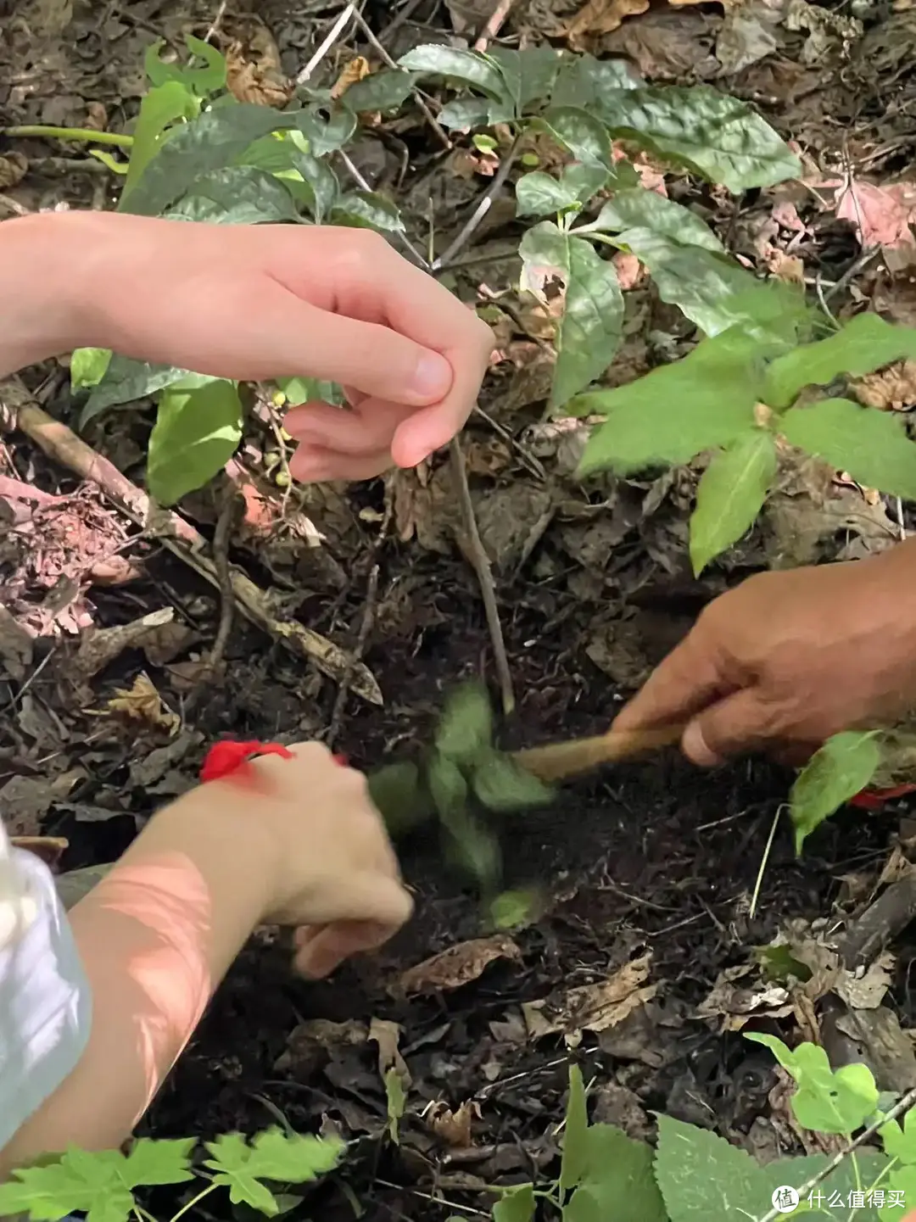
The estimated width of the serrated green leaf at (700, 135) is 37 mm.
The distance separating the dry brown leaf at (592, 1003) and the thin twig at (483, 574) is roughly 218 mm.
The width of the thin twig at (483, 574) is 6 mm.
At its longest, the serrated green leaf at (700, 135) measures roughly 96 mm.
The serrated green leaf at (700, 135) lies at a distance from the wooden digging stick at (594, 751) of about 285 mm.
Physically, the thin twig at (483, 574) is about 137 mm in length.
